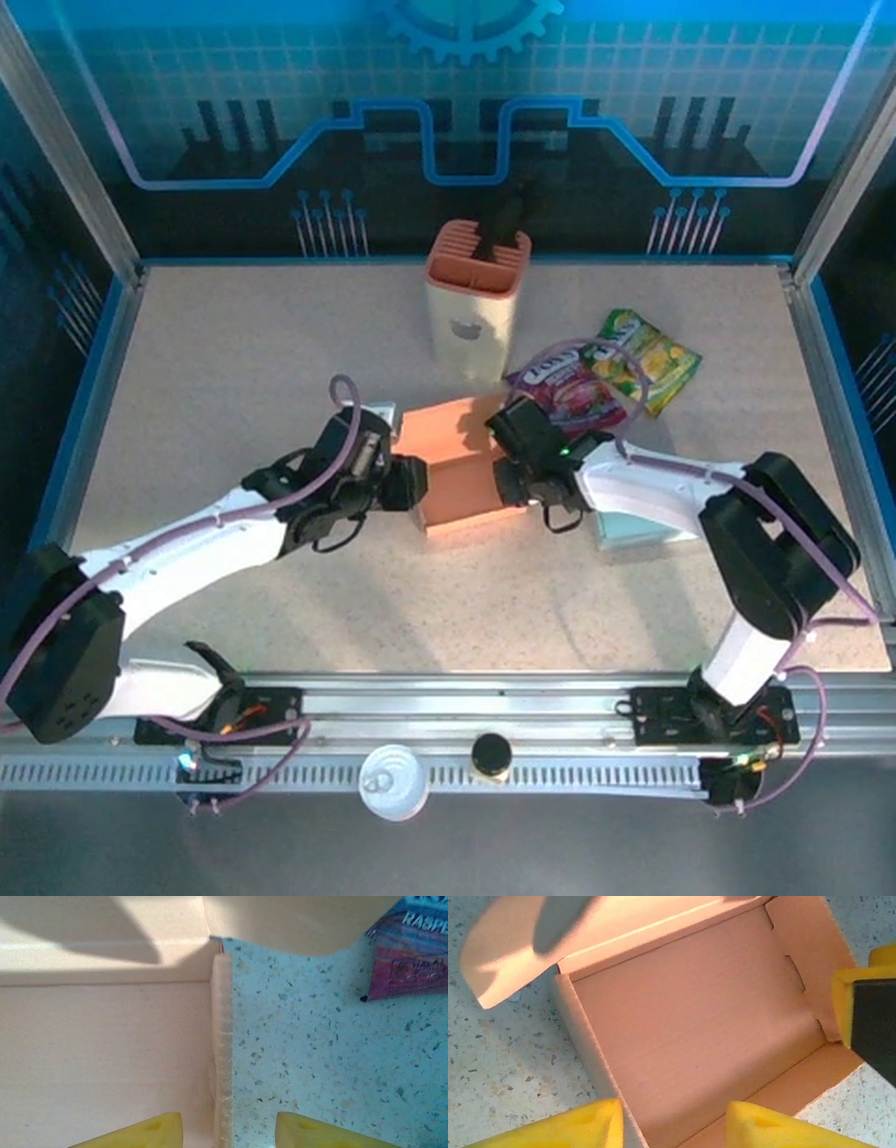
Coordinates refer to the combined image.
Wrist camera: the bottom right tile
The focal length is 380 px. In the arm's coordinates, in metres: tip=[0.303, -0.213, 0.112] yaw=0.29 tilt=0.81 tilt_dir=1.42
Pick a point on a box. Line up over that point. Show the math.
Box: at (698, 1012)
Going straight down, the gripper lands at: (589, 1098)
Error right in the image ≈ 0.057 m
Error up in the image ≈ 0.045 m
Image right, in the arm's axes = (cos(yaw), sin(yaw)) = (cos(0.29), sin(0.29)) = (0.958, 0.286)
Image up, in the arm's axes = (-sin(yaw), cos(yaw)) = (-0.286, 0.958)
Move = error right · image right + error up · image up = 0.057 · (0.958, 0.286) + 0.045 · (-0.286, 0.958) = (0.042, 0.059) m
New position = tip + move = (0.303, -0.213) + (0.042, 0.059) = (0.345, -0.154) m
Length of the move = √(0.042² + 0.059²) = 0.072 m
Lined up already (within 0.02 m)? 0.072 ≥ 0.02, so no
